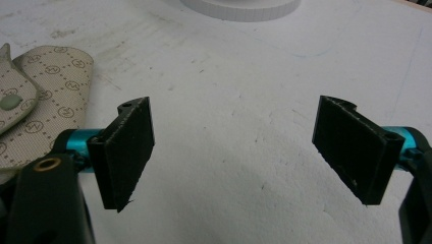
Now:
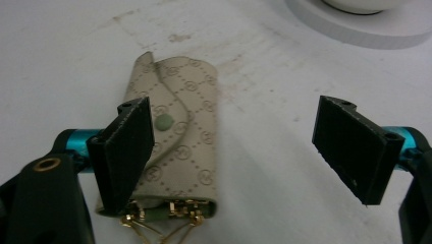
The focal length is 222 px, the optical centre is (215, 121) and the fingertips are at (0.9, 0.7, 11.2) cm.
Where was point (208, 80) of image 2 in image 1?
[75, 64]
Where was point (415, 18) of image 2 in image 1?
out of view
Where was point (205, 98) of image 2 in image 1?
[69, 79]
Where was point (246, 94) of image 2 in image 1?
[125, 74]
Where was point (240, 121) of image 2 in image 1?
[117, 98]
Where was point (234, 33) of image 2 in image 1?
[120, 23]
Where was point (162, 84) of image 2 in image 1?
[14, 70]
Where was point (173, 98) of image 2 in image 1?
[25, 80]
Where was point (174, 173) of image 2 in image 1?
[21, 146]
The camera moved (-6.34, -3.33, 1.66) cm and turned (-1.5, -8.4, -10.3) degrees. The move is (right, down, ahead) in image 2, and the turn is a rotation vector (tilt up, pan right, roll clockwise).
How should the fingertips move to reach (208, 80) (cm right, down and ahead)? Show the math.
Match in image 1: (75, 64)
Lens distortion: small
With the camera's turn undone = (75, 64) rotated by (1.5, 8.4, 10.3) degrees = (128, 42)
Disparity in x = 128 - 208 = -80 px
Pixels from centre = 128 - 215 = -87 px
Depth = (focal length * move right - pixels from centre * move ahead) / disparity = (222 * (-6.34) - (-87) * 1.66) / (-80) = (-1407.48 - (-144.42)) / (-80) = -1263.06 / (-80) = 15.8 cm
Right of the camera = (x - centre x) * depth / focal length = (208 - 215) * 15.8 / 222 = -0.5 cm
Down from the camera = (y - centre y) * depth / focal length = (80 - 121) * 15.8 / 222 = -2.9 cm
Offset = (right, down, depth) - fingertips = (-0.5, -2.9, 15.8) - (0.9, 0.7, 11.2) = (-1.4, -3.6, 4.6) cm
Is that point where the fingertips would close? no
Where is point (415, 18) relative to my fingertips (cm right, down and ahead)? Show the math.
Match in image 1: out of view, so can't triangulate
Depth ~ 22.5 cm
Right of the camera = (x - centre x) * depth / focal length = (415 - 215) * 22.5 / 222 = 20.3 cm
Down from the camera = (y - centre y) * depth / focal length = (18 - 121) * 22.5 / 222 = -10.4 cm
Offset = (right, down, depth) - fingertips = (20.3, -10.4, 22.5) - (0.9, 0.7, 11.2) = (19.4, -11.1, 11.3) cm
Is that point where the fingertips would close? no
